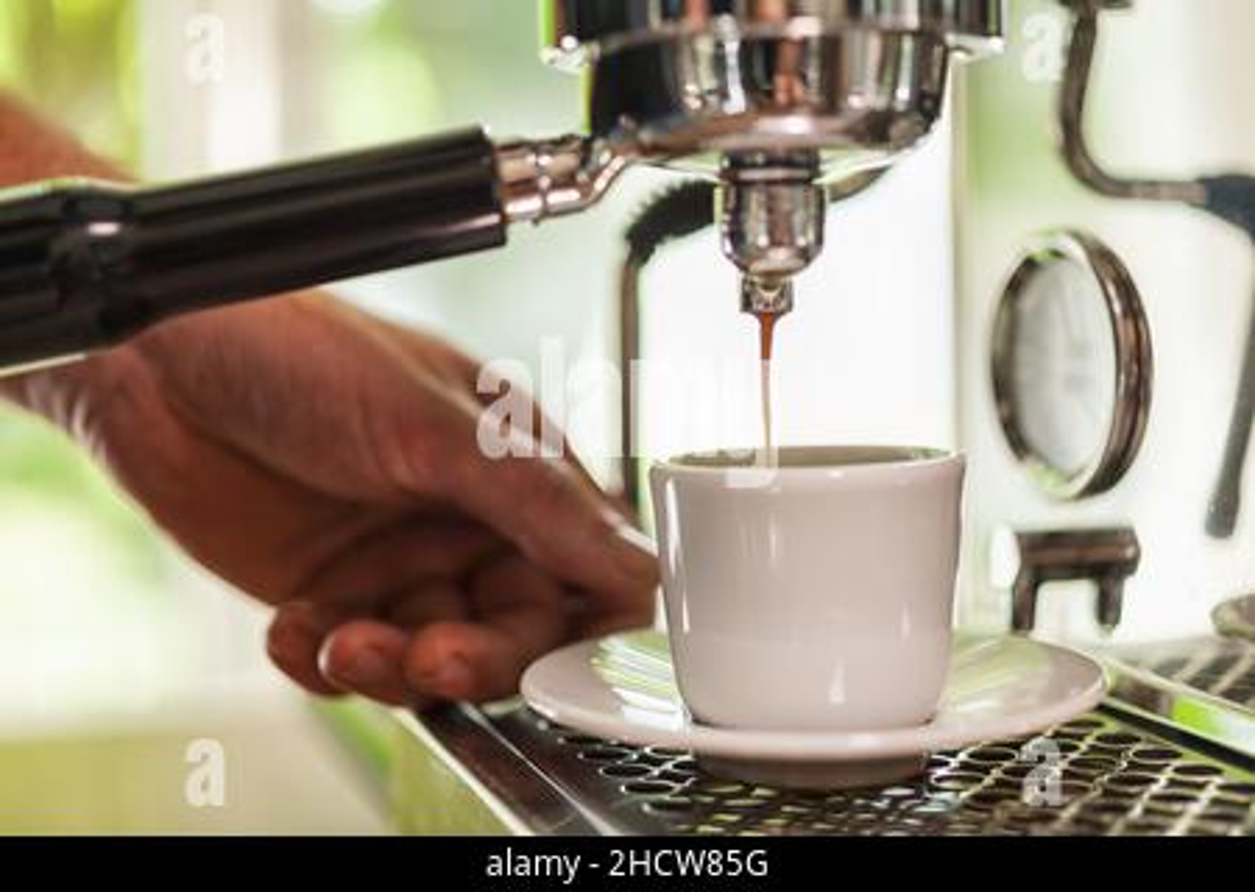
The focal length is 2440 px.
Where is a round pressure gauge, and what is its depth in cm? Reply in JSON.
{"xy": [1072, 366], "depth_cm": 58.2}
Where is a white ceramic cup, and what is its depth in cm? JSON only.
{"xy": [810, 583], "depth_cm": 49.2}
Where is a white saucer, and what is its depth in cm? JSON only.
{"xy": [812, 759], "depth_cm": 48.2}
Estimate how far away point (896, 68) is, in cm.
46.5
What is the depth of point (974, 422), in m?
0.64
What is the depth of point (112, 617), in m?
0.73
